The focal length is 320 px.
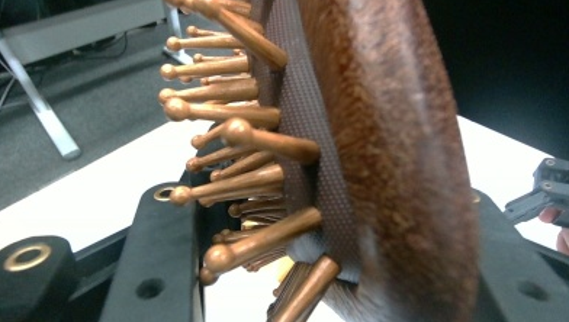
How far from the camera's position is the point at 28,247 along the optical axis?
6.1 cm

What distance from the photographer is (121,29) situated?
146.9 cm

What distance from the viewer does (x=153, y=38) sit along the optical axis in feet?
6.352

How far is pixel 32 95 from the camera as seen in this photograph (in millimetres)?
1280

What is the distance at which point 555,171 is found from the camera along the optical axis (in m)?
0.241

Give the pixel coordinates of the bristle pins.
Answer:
(248,135)

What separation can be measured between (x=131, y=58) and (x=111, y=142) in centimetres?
70.9

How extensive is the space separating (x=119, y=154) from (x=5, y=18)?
4.251ft

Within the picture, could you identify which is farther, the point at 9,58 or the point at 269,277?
the point at 9,58

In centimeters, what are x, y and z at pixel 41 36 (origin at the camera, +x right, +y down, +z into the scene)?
(-100.5, -51.4, 124.7)

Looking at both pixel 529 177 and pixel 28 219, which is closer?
pixel 28 219

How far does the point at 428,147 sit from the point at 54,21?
1651mm

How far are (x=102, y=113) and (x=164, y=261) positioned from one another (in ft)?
5.254

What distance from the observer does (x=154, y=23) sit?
2.016 m

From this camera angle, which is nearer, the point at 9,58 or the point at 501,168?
the point at 501,168

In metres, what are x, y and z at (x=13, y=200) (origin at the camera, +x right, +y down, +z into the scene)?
(-0.961, 0.142, 1.077)

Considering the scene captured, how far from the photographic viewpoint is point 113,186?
0.393 metres

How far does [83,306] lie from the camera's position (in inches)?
2.47
